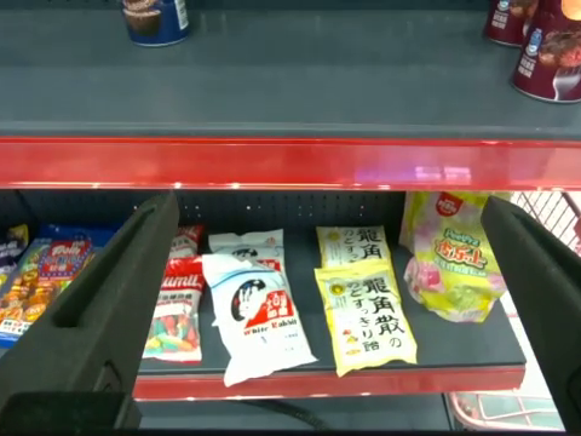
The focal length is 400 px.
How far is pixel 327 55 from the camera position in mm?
398

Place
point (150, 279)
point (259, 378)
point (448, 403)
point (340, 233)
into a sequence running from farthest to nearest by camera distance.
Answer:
point (448, 403) → point (340, 233) → point (259, 378) → point (150, 279)

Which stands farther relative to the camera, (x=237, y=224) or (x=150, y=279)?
(x=237, y=224)

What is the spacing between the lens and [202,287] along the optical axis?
25.59 inches

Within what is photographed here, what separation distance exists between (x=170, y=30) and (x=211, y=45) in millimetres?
42

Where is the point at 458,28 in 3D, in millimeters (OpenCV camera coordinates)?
(192, -217, 451)

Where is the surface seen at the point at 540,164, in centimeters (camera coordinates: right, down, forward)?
(19.1, -4.1, 29.8)

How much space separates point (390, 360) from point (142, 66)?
0.48 m

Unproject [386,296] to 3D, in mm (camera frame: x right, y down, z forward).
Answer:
(151, 123, 620)

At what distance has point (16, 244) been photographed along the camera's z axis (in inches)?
28.06

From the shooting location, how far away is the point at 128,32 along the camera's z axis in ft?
1.39

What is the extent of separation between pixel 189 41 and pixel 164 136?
0.18 meters

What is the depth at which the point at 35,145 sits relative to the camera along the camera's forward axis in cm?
30.2

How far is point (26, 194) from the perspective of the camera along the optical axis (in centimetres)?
69.2

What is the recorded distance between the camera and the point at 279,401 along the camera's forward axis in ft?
2.79

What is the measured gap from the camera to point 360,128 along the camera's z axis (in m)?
0.30

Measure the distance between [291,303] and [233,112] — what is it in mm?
354

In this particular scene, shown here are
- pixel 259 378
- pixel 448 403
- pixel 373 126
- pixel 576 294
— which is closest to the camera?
pixel 576 294

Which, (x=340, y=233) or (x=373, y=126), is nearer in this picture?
(x=373, y=126)

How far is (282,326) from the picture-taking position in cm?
56.8

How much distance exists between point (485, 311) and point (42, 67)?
64.4 cm

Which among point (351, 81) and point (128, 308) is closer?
point (128, 308)

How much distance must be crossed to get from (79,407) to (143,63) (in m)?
0.39
